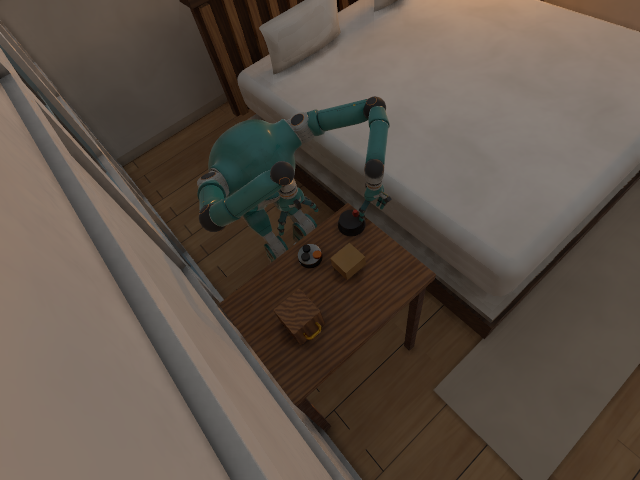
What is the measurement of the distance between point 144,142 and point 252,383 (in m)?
2.946

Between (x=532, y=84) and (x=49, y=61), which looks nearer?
(x=532, y=84)

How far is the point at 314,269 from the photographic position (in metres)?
1.543

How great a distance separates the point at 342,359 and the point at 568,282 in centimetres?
157.3

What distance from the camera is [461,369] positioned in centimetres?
199.7

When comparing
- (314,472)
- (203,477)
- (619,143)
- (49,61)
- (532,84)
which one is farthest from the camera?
(49,61)

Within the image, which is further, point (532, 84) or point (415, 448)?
point (532, 84)

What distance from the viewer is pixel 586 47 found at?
2.220 m

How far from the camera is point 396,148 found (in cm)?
201.0

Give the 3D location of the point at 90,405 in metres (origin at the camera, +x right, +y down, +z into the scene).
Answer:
(-0.127, 0.091, 0.211)

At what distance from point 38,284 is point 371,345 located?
2.026m

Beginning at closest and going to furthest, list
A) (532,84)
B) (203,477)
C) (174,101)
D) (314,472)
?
1. (203,477)
2. (314,472)
3. (532,84)
4. (174,101)

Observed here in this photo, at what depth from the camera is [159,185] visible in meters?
3.079

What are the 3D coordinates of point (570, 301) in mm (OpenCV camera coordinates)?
(1379, 339, 2103)

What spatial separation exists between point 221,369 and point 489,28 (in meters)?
2.698

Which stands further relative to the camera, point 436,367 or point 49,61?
point 49,61

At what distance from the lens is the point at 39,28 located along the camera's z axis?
2371 millimetres

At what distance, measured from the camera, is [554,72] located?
2.146 meters

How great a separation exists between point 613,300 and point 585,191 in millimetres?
767

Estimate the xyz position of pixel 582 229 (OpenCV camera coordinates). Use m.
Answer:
(1.443, -0.058, 2.099)

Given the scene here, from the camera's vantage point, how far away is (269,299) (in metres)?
1.500

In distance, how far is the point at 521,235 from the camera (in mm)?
1635

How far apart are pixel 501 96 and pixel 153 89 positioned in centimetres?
254.5
